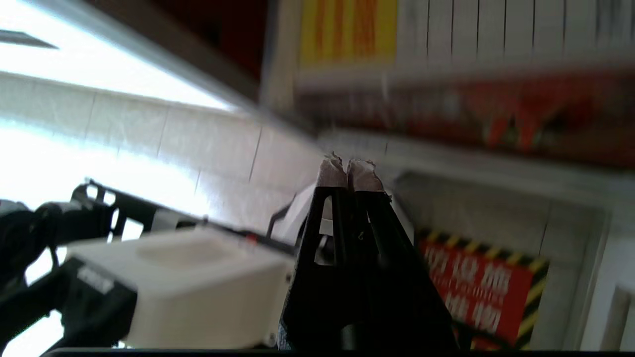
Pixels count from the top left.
Prompt: Distance between the surface at [34, 264] and the surface at [443, 239] please
(in mm) Use a full sentence.
Response: The distance of the surface at [34, 264] from the surface at [443, 239] is about 1199 millimetres.

Prompt: How far is the surface at [443, 239] from where the picture was taken? (in mm) Use a full sentence.
Response: The depth of the surface at [443, 239] is 1243 millimetres.

Prompt: Checking: how far is the surface at [163, 166] from my camera right now? (in mm) Use a full sentence.
Response: The depth at the surface at [163, 166] is 1789 millimetres.

Prompt: What's the camera depth reading for the surface at [136, 313]? (in mm) Use a full sentence.
Response: Looking through the camera, the surface at [136, 313] is about 274 millimetres away.

Prompt: Checking: how far is the surface at [34, 264] from my camera right now? (in mm) Use a full sentence.
Response: The distance from the camera to the surface at [34, 264] is 463 millimetres.

Prompt: Camera-to-surface at [525, 330] range? (in mm) Use a full sentence.
Response: The camera sees the surface at [525, 330] at a depth of 1150 millimetres.

Prompt: Depth comparison between the surface at [499, 282] and the surface at [155, 138]: which is farther? Use a full sentence.
Response: Of the surface at [499, 282] and the surface at [155, 138], the one with the larger depth is the surface at [155, 138].

